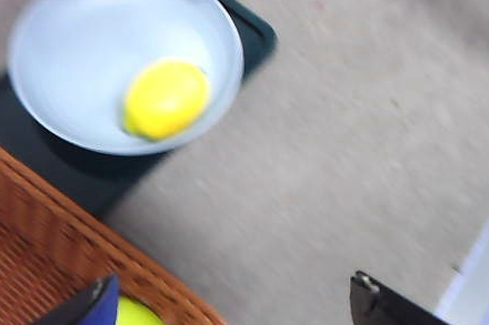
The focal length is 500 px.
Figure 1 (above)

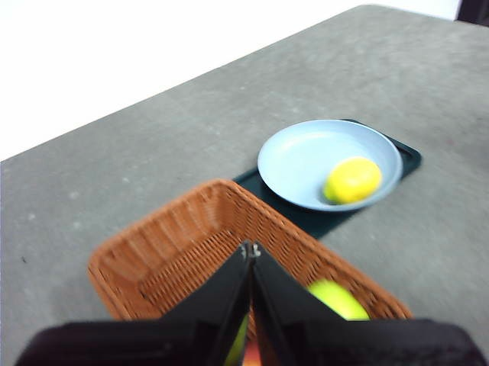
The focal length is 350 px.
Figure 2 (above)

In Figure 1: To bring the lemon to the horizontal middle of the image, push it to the right.
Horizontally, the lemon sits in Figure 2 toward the right.
